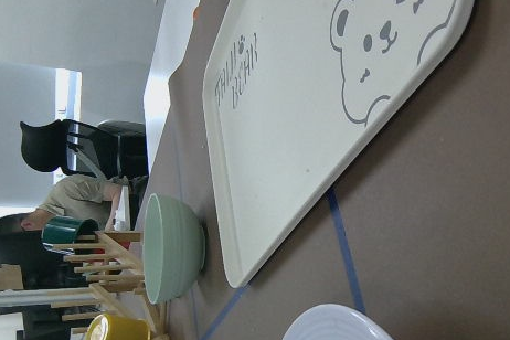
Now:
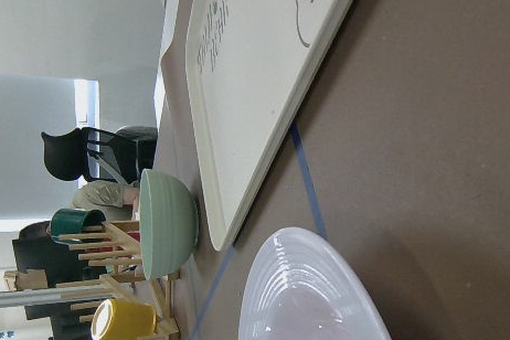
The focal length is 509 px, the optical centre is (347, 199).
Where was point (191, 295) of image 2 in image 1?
[192, 317]
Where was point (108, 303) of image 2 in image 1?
[104, 318]
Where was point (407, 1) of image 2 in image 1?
[469, 115]
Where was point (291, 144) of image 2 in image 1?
[327, 206]
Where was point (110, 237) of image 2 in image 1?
[104, 248]
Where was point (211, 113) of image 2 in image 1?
[229, 148]
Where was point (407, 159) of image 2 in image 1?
[460, 257]
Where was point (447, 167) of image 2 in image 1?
[503, 276]
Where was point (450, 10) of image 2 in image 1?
out of view
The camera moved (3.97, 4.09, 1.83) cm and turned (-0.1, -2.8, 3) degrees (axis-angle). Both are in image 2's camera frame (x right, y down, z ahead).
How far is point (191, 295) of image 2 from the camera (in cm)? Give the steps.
In image 1: (192, 317)
Lens distortion: small
Corrected for the turn = (192, 317) rotated by (0.1, 2.8, -3) degrees = (225, 322)
Parallax in x = 225 - 191 = 34 px
Pixels from centre = 225 - 347 = -122 px
Depth = (focal length * move right - pixels from centre * move ahead) / parallax = (509 * 3.97 - (-122) * 1.83) / 34 = (2020.73 - (-223.26)) / 34 = 2243.99 / 34 = 66.0 cm
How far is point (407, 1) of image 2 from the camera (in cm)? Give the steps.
In image 1: (469, 115)
Lens distortion: small
Corrected for the turn = (469, 115) rotated by (0.1, 2.8, -3) degrees = (491, 106)
Parallax in y = 106 - 1 = 105 px
Pixels from centre = 106 - 199 = -93 px
Depth = (focal length * move down - pixels from centre * move ahead) / parallax = (509 * 4.09 - (-93) * 1.83) / 105 = (2081.81 - (-170.19)) / 105 = 2252 / 105 = 21.4 cm
